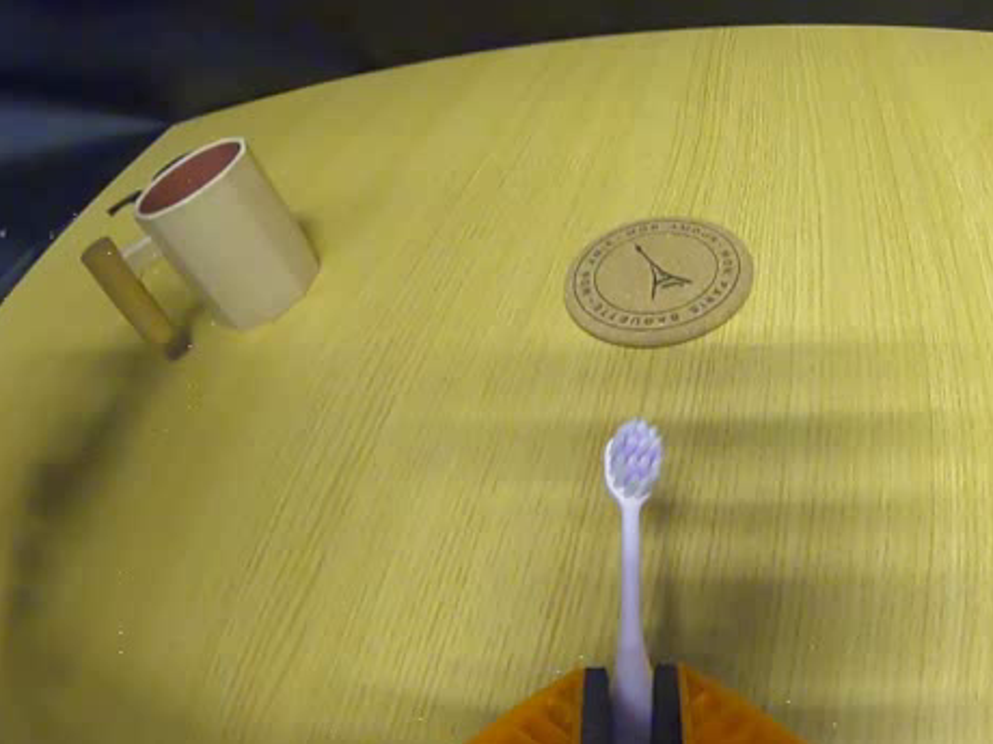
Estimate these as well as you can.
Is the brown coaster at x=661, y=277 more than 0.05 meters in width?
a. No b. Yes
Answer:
b
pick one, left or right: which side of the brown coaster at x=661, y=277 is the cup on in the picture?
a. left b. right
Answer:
a
